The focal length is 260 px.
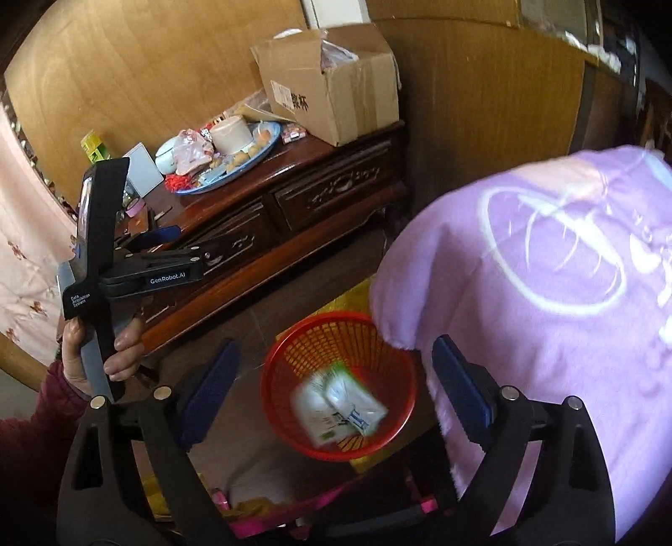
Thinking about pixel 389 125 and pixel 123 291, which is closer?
pixel 123 291

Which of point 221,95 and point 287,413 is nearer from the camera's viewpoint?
point 287,413

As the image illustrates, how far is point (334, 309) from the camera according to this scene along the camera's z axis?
0.591 metres

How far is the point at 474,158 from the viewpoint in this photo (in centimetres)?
48.3

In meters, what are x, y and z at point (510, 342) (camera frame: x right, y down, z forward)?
(0.126, 0.054, 0.152)

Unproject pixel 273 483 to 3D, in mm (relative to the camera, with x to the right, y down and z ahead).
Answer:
(-169, 573, 494)

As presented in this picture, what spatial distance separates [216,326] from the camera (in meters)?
0.815

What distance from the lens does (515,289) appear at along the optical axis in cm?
15.6

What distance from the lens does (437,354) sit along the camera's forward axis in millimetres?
102

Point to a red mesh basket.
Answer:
(340,382)

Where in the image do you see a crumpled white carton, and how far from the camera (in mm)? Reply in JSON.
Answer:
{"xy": [340, 405], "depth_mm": 408}

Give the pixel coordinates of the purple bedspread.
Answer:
[567,294]

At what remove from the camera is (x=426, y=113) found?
526 millimetres

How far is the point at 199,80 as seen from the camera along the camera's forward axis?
0.573m

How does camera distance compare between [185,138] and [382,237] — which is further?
[382,237]

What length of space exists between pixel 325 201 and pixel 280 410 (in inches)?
18.56

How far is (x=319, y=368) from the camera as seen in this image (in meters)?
0.459

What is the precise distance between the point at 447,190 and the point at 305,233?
1.299ft

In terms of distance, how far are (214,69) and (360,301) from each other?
0.835 meters

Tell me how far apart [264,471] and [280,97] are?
3.331 ft
